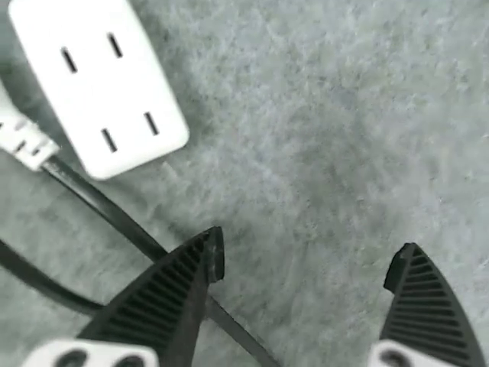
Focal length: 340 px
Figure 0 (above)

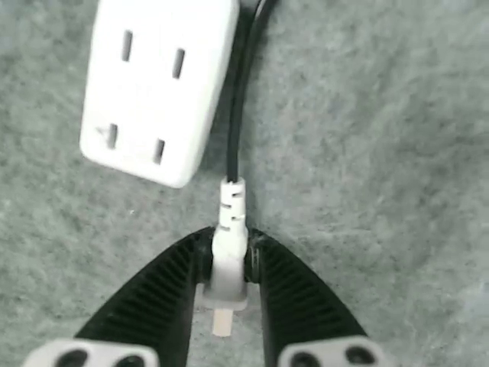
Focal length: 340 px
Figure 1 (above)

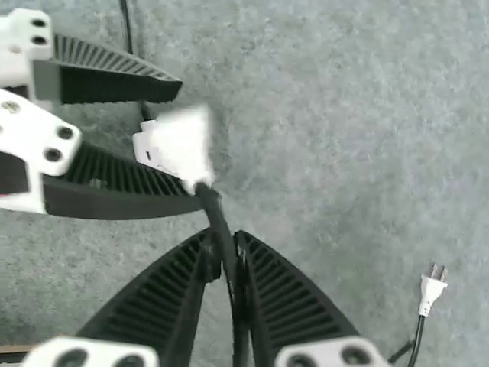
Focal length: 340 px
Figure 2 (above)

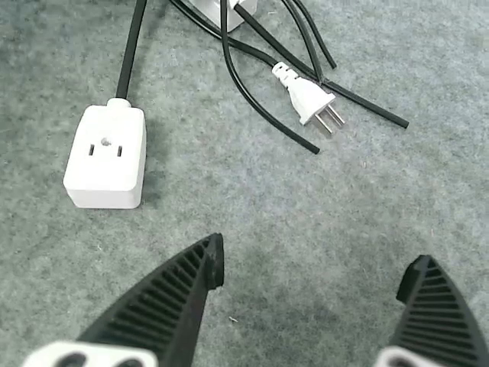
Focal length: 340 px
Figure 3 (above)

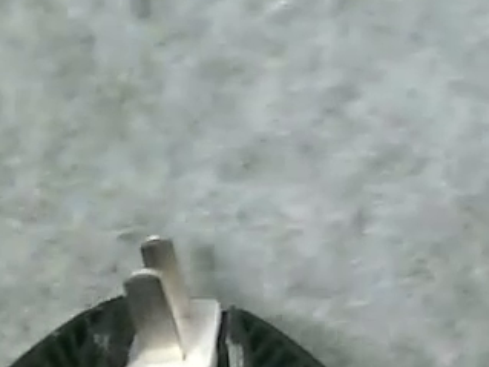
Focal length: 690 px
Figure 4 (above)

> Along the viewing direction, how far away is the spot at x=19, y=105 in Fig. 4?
0.128 m.
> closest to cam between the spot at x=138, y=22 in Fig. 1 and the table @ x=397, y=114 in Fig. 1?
The spot at x=138, y=22 in Fig. 1.
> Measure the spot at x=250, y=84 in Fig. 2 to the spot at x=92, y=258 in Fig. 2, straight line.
0.187 m.
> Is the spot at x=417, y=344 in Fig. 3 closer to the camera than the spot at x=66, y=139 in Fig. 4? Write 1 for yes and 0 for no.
1
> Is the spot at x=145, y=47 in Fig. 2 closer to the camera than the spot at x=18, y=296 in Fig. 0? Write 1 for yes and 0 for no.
0
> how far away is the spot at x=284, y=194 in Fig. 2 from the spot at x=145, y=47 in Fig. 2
0.162 m.
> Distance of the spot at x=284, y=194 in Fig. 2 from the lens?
0.303 m.
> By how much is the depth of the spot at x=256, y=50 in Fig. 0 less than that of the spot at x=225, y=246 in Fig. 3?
0.039 m.
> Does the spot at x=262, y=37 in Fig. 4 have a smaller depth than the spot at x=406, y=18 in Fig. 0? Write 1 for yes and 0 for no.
1
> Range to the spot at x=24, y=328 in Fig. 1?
0.158 m.
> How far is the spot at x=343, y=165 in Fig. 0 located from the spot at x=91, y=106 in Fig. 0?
0.104 m.
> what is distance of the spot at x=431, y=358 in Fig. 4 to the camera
0.134 m.
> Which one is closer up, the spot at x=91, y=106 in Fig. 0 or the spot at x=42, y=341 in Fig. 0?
The spot at x=91, y=106 in Fig. 0.
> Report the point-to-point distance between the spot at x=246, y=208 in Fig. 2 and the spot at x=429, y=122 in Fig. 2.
0.200 m.
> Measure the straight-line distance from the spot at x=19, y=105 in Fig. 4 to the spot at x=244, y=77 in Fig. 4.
0.043 m.
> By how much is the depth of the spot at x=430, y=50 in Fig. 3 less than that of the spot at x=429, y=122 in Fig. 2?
0.084 m.
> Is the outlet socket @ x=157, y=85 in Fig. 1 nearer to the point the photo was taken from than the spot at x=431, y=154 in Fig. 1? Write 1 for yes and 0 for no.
1
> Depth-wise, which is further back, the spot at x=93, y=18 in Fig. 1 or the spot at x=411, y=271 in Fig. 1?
The spot at x=411, y=271 in Fig. 1.
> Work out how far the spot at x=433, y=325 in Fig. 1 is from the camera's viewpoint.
0.142 m.
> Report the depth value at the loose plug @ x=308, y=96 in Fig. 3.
0.200 m.
